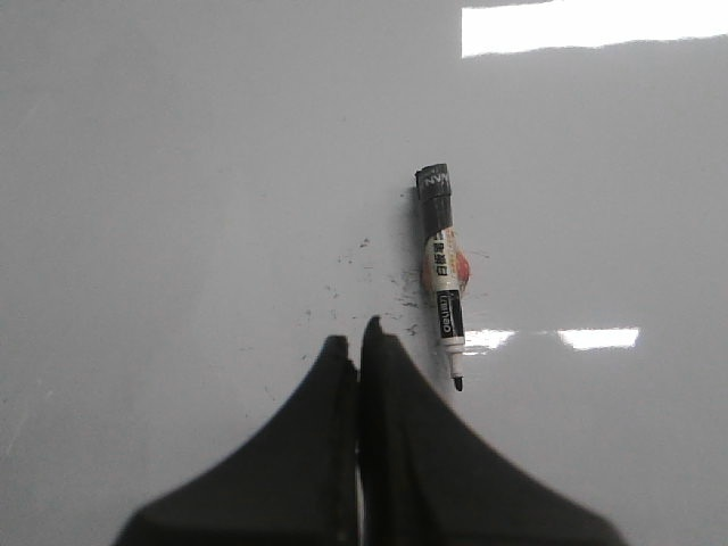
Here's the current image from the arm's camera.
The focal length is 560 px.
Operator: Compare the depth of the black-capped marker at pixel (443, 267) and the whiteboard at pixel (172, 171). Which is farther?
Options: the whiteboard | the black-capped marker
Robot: the whiteboard
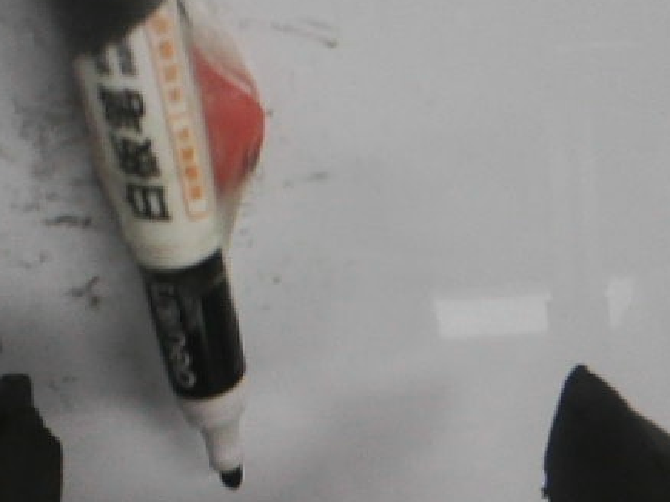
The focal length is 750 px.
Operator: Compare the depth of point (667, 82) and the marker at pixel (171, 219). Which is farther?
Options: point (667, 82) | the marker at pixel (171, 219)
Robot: point (667, 82)
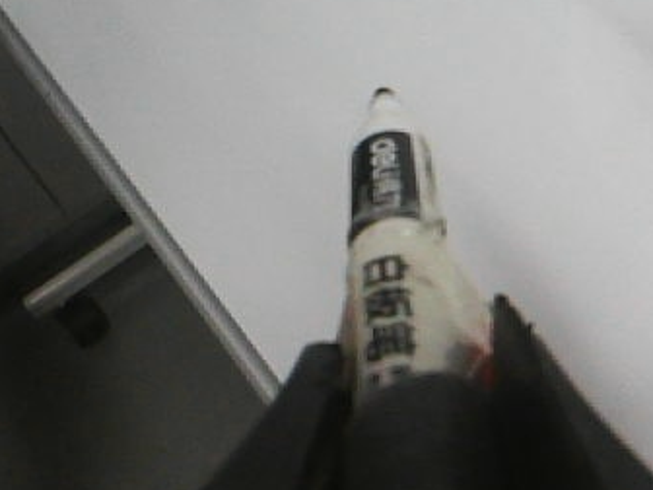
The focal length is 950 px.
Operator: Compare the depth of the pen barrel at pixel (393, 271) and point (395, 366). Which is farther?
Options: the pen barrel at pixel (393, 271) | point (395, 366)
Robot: the pen barrel at pixel (393, 271)
